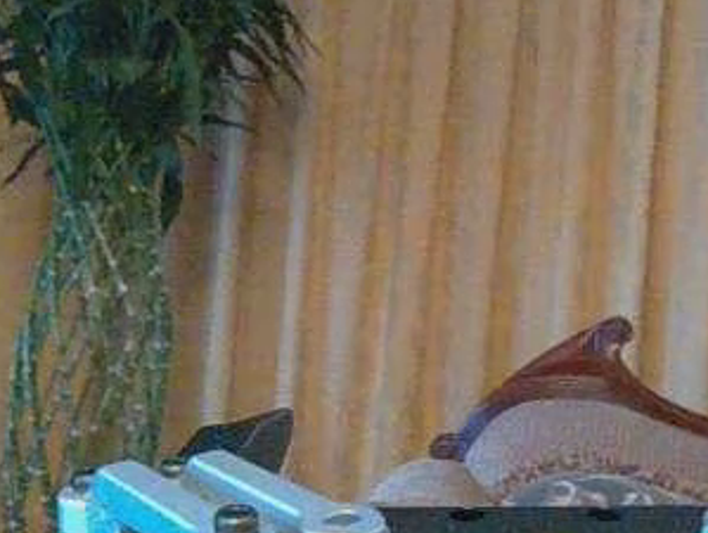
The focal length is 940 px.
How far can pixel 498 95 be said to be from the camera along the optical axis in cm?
231.5

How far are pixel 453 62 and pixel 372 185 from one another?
378mm

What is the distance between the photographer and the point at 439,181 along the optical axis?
7.739 ft

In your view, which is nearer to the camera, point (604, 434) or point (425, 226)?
point (604, 434)

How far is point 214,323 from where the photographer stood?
249.8 cm

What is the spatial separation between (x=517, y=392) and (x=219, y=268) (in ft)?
3.280

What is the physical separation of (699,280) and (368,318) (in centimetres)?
84.0

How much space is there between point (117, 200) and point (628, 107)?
1211mm

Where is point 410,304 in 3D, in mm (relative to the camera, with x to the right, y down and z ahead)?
(151, 95, 2392)

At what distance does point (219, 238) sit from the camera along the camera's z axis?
2.496 meters

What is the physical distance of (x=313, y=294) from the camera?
2.442 metres

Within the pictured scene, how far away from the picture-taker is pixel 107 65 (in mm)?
1751

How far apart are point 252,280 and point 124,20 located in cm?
87.5

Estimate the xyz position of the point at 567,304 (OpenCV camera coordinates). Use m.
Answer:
(0.528, 0.093, 2.263)

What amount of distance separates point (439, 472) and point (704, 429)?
0.507 meters

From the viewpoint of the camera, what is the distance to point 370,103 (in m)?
2.403

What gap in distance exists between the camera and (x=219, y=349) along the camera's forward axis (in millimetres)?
2492

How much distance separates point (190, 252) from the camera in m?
2.516

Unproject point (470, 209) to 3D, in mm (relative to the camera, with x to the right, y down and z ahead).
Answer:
(298, -145, 2339)

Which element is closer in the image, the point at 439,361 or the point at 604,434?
the point at 604,434
